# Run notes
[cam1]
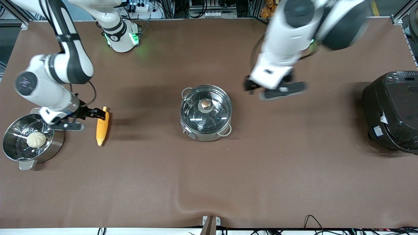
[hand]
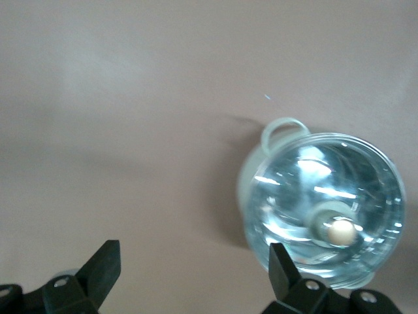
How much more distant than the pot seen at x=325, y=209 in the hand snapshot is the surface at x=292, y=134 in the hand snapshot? approximately 65 millimetres
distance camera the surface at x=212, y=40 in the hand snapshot approximately 474 millimetres
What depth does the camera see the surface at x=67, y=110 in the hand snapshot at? approximately 504 millimetres
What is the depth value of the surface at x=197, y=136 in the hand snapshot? approximately 506 millimetres
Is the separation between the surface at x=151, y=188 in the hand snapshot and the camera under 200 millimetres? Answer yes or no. no
